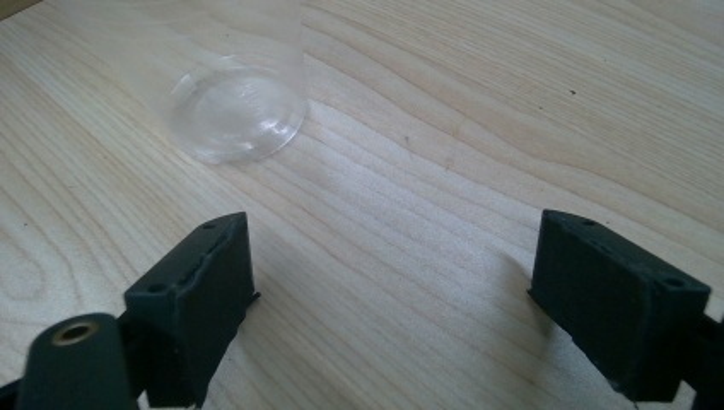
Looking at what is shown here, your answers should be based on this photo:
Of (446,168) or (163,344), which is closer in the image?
(163,344)

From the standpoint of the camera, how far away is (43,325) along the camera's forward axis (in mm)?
98

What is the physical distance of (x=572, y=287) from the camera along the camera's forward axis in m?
0.07

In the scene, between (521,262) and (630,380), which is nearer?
(630,380)

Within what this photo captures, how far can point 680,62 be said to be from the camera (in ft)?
0.48

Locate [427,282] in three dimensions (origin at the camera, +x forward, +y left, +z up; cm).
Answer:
(10.3, -1.8, -2.2)

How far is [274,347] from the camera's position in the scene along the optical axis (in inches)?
3.73

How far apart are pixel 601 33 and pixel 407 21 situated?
0.08m

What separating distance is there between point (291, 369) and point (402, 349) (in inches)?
1.12

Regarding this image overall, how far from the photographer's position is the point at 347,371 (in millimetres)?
92

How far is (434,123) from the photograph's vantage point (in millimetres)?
131

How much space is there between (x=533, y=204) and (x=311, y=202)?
69mm

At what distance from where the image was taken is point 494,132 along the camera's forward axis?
12.9cm

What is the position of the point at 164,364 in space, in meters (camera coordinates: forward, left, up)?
(0.060, 0.032, -0.026)

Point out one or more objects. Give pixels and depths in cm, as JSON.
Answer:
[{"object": "cup", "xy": [238, 103], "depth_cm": 13.2}]

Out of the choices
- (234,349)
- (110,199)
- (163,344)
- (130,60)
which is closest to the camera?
(163,344)

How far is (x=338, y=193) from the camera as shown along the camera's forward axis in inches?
4.61

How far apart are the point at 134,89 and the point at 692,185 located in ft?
0.65
